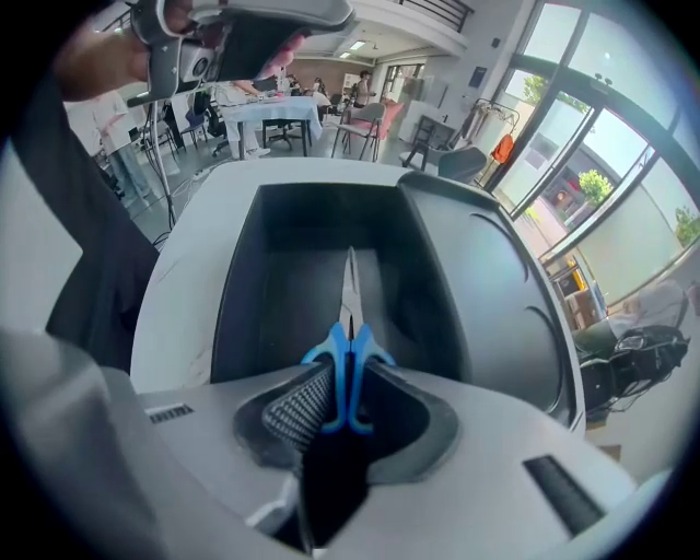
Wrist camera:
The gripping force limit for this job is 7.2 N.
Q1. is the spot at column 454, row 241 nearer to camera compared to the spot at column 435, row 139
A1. yes

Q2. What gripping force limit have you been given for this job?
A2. 7.2 N

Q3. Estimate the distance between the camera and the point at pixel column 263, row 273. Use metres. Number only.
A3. 0.143

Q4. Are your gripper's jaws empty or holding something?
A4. They are holding something.

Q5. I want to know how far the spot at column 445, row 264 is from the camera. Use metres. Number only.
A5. 0.101

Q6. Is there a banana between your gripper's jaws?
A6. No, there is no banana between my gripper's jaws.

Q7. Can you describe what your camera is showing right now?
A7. My gripper is holding blue-handled scissors over a dark recessed compartment in a pale surface, with tables, chairs, people and large windows in the room behind.

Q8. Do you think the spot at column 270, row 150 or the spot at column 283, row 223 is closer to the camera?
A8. spot at column 283, row 223

